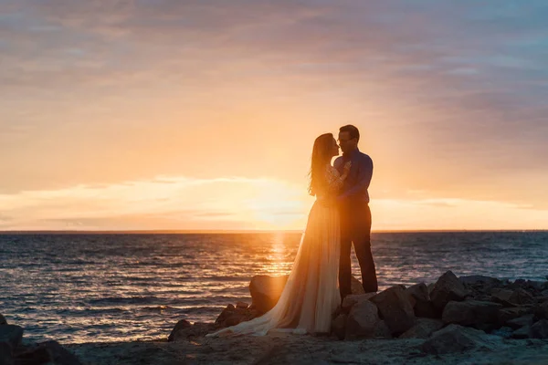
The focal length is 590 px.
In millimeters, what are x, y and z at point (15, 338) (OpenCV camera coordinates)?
(-3148, 1893, 7113)

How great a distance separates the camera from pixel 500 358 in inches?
294

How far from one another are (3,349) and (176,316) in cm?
1838

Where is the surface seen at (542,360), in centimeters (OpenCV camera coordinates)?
(324, 215, 704)

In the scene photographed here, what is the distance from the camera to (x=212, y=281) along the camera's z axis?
41906 millimetres

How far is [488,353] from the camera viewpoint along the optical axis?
781 centimetres

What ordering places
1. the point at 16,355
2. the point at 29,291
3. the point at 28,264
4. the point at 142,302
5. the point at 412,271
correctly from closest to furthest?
the point at 16,355 < the point at 142,302 < the point at 29,291 < the point at 412,271 < the point at 28,264

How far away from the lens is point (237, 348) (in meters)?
9.16

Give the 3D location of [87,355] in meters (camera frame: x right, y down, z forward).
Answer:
(-2.81, 2.60, 8.79)

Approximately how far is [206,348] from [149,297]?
23.5 metres

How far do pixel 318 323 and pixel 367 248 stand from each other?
69.7 inches

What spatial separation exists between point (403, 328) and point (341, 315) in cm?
110

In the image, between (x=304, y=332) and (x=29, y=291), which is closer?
(x=304, y=332)

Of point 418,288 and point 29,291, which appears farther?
point 29,291

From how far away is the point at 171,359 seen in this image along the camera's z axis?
832cm

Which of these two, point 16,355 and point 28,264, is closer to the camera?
point 16,355

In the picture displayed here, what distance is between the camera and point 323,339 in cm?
999

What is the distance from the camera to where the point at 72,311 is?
2680 cm

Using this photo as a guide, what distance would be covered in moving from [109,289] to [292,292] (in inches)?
1126

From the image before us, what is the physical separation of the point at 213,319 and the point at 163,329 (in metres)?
2.56

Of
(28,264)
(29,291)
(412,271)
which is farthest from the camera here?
(28,264)

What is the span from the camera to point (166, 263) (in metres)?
65.3

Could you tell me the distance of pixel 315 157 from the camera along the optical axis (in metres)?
10.9
